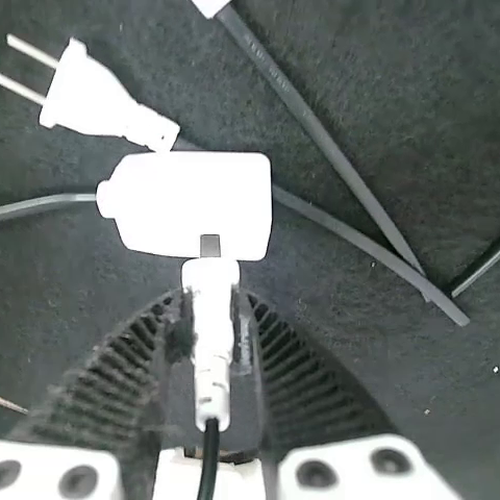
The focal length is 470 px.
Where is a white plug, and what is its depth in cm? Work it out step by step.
Position in the image: (85, 101)
Endpoints: (81, 132), (96, 61)
Size in the image = √((96 − 81)² + (132 − 61)²) = 73 px
True size ≈ 2.2 cm
Depth = focal length × true size ÷ size in the image = 470 × 2.2 ÷ 73 = 14.2 cm
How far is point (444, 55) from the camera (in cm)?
13.4
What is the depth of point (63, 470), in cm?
7.4
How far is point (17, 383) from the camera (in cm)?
22.7
